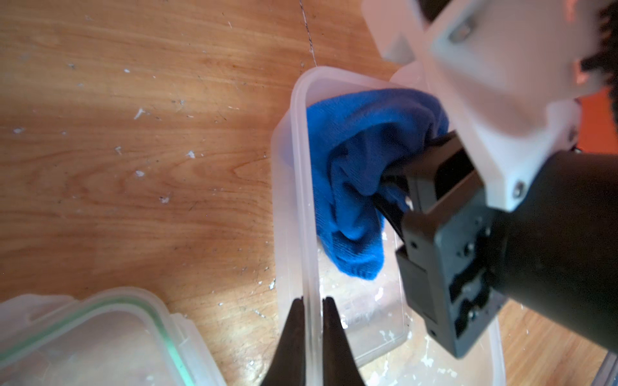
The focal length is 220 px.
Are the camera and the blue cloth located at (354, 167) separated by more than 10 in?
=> No
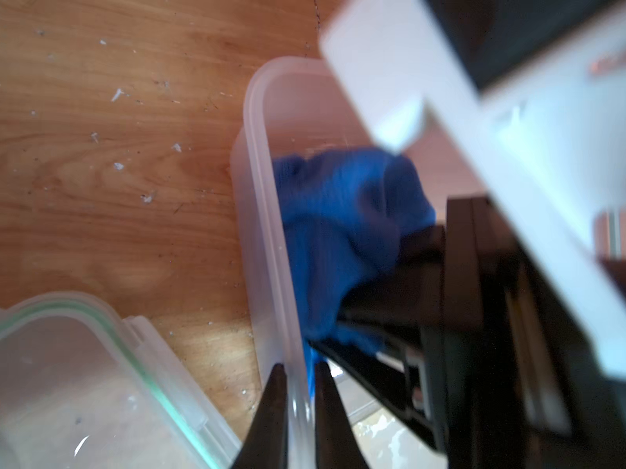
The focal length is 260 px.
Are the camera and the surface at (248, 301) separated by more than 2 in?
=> Yes
